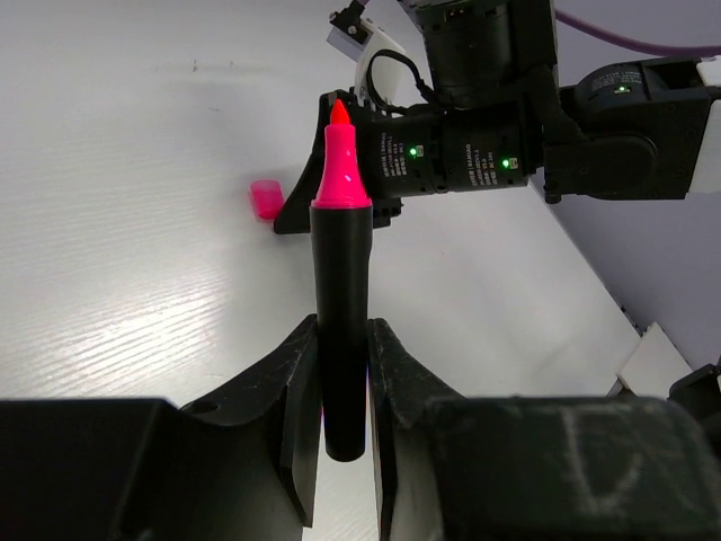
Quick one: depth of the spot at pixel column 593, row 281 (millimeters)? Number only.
644
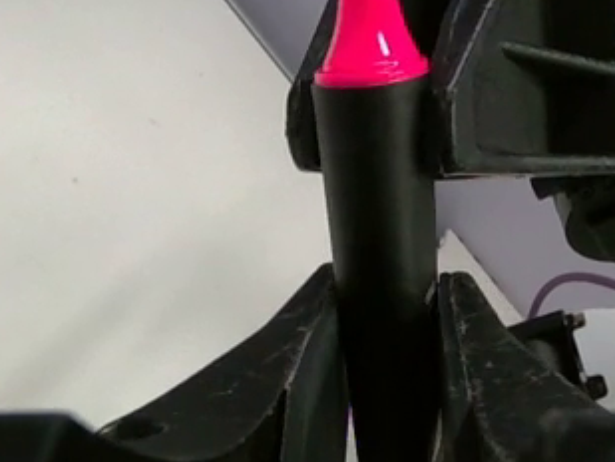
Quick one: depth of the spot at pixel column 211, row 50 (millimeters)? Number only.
620
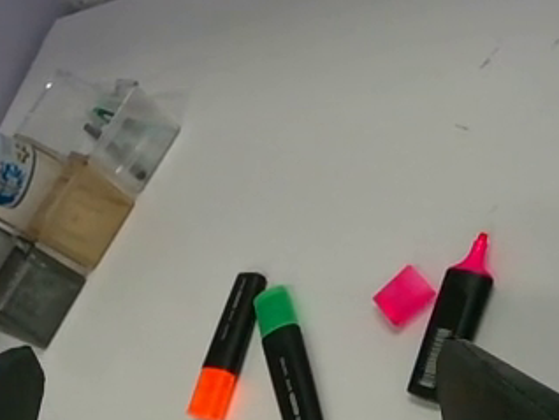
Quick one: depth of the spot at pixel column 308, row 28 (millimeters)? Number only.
601
